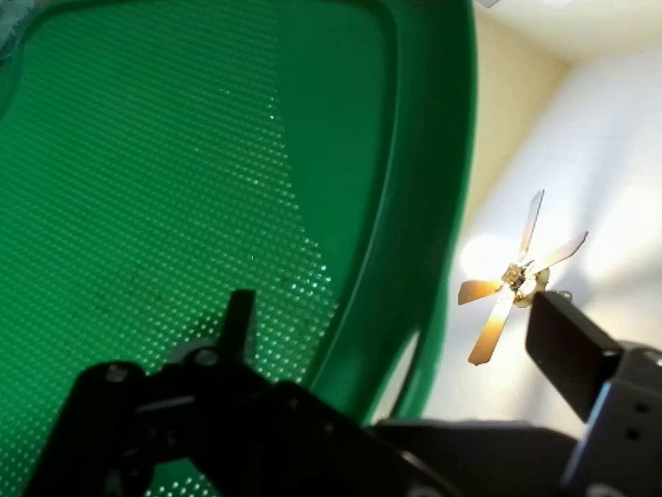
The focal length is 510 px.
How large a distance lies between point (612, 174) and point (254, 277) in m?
2.814

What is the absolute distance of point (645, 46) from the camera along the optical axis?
270.9cm

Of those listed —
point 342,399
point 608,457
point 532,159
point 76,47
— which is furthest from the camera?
point 532,159

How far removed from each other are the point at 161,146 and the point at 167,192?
0.070 ft

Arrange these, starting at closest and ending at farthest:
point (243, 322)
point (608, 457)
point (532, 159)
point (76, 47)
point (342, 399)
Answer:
point (608, 457) → point (243, 322) → point (342, 399) → point (76, 47) → point (532, 159)

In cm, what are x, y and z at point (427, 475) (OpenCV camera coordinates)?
(1.4, 3.3, 7.4)

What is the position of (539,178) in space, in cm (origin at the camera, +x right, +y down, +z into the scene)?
(121.8, -41.1, 306.9)

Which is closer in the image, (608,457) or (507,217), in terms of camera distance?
(608,457)

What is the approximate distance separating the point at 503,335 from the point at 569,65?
5.708 ft

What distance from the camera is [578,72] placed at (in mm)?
3106

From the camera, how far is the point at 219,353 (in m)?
0.116

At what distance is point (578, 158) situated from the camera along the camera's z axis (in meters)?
2.841

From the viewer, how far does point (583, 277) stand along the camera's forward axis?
252.8 centimetres

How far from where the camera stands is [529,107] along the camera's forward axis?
334.6 cm

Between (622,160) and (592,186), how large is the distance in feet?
0.590

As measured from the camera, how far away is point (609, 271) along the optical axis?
2401 millimetres

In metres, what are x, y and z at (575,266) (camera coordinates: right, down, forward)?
(1.201, 0.087, 2.595)

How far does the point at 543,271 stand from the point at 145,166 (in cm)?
275.0

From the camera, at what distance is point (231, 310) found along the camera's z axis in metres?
0.138

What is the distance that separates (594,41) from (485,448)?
339.9cm

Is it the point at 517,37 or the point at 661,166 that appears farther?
the point at 517,37

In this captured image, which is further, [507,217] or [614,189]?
[507,217]

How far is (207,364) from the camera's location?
0.363 ft
